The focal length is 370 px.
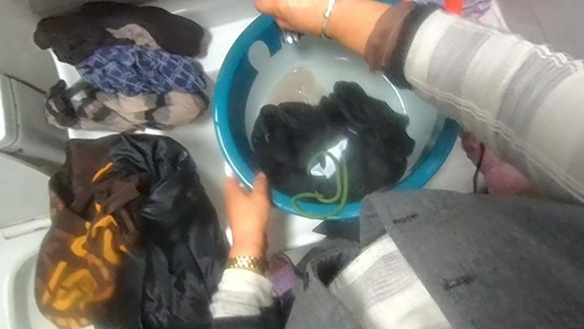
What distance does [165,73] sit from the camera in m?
0.64

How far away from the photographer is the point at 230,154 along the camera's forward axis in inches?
23.11

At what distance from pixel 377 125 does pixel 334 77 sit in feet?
0.56

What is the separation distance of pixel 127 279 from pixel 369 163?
40.5cm

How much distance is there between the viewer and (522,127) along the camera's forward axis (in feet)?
0.94

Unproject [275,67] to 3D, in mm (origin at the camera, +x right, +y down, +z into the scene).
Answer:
(-32, -187, 713)

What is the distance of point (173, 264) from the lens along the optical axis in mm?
560

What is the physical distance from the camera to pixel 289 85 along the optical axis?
2.368 feet

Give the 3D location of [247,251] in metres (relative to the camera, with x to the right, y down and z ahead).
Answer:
(-0.055, 0.107, 0.463)

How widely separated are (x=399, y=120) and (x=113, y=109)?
486 millimetres

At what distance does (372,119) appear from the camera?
616 mm

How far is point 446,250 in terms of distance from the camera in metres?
0.26

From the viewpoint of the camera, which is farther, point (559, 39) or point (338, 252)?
point (559, 39)

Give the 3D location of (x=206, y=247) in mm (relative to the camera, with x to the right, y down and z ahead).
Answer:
(-134, 131, 590)

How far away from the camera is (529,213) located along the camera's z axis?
27.2 cm

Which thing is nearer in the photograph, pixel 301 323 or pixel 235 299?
pixel 301 323

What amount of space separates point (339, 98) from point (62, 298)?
517mm

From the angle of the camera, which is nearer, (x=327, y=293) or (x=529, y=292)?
(x=529, y=292)

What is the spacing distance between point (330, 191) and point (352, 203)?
0.137 feet

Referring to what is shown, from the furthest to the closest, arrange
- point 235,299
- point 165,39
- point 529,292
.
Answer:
point 165,39, point 235,299, point 529,292

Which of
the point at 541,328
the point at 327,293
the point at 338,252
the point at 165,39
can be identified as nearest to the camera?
the point at 541,328

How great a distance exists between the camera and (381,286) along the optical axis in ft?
0.92

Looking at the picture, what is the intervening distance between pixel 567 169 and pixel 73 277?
0.64 m
